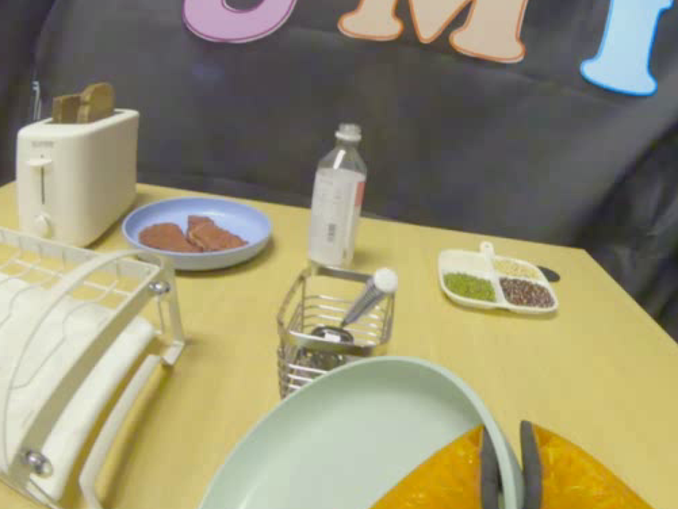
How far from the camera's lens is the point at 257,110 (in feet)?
2.72

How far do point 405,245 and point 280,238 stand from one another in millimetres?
193

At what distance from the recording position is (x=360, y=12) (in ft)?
2.39

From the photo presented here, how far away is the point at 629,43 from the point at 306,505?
3.229 ft

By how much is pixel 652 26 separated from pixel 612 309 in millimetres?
706

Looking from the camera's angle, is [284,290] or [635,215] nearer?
[284,290]

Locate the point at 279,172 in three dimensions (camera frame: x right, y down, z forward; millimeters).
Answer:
(-126, -181, 874)

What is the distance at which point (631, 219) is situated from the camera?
800 millimetres

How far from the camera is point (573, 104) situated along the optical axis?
0.73 meters

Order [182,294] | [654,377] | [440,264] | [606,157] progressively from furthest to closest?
[606,157] → [440,264] → [182,294] → [654,377]

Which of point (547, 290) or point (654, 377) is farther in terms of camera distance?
point (547, 290)

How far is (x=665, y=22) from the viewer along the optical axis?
626mm

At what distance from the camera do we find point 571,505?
0.247ft

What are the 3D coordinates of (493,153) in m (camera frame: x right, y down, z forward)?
(0.287, -0.226, 0.795)

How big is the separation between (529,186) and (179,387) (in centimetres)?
74.1

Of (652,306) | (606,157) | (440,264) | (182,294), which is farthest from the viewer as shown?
(652,306)

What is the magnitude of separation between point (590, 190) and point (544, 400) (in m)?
0.59

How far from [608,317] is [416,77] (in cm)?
59.0

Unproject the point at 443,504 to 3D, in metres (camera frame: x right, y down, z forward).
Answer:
(0.019, 0.069, 0.089)

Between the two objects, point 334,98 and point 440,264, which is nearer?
point 440,264

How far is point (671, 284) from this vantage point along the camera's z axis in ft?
2.75

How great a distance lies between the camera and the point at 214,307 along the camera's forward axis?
19.53 inches

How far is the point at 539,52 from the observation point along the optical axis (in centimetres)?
70.6
